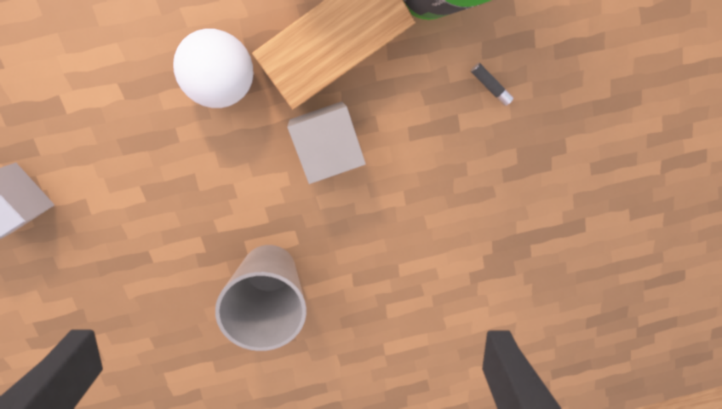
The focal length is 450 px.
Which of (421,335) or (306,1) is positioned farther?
(421,335)

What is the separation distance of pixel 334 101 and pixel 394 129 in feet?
0.192

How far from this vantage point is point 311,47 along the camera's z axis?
0.333 metres

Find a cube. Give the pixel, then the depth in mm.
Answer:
[326, 142], 347 mm

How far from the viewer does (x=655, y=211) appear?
453mm

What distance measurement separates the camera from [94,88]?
0.360 m

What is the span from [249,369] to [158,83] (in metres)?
0.283

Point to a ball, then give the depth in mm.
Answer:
(213, 68), 313 mm

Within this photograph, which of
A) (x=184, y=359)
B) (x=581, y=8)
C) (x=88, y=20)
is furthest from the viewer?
(x=184, y=359)

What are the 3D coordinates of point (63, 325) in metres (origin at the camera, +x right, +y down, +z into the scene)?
(-0.275, 0.112, 0.417)

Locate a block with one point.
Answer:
(329, 44)

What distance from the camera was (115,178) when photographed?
1.256 ft

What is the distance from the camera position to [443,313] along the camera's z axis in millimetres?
460

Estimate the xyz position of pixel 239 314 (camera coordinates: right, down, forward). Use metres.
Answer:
(-0.102, 0.093, 0.379)

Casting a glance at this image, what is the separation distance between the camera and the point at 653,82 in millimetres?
412

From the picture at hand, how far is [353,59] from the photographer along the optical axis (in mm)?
339

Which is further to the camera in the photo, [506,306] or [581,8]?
[506,306]

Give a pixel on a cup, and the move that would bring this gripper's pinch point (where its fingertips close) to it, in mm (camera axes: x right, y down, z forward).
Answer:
(262,301), offset (-71, 49, 289)

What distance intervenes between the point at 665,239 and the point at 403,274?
0.275m

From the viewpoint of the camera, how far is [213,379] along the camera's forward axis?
0.453 metres

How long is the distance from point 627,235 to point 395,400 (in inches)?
11.67

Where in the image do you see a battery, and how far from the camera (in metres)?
(491, 84), 0.385 metres
